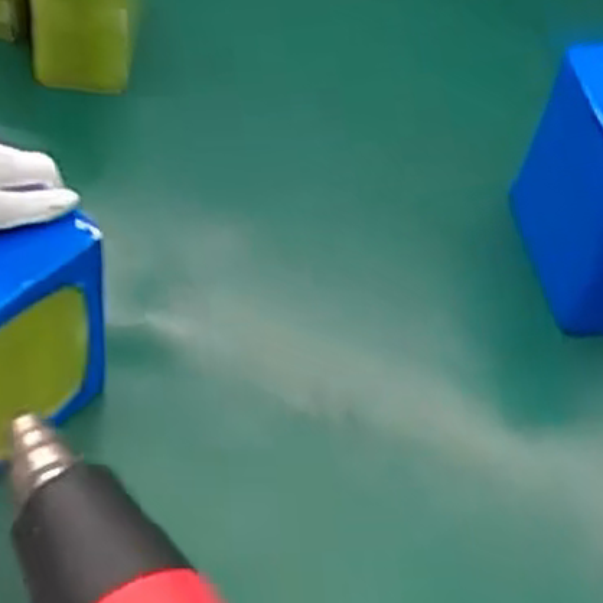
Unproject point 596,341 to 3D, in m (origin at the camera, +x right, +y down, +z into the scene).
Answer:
(0.205, 0.027, 0.763)

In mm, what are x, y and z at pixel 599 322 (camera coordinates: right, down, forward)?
(207, 14, 763)

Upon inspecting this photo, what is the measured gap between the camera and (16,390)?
58.2 centimetres

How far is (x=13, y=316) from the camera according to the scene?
54.3 centimetres

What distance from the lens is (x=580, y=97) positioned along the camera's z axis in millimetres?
725

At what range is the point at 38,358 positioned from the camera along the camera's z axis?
0.580 meters

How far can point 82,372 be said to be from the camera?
2.052 ft

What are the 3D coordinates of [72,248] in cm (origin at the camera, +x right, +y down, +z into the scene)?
(-12.4, -2.9, 56.7)

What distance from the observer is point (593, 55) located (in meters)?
0.739

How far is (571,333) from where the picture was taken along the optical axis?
771 mm

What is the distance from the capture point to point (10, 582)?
59.5 cm

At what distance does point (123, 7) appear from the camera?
30.96 inches
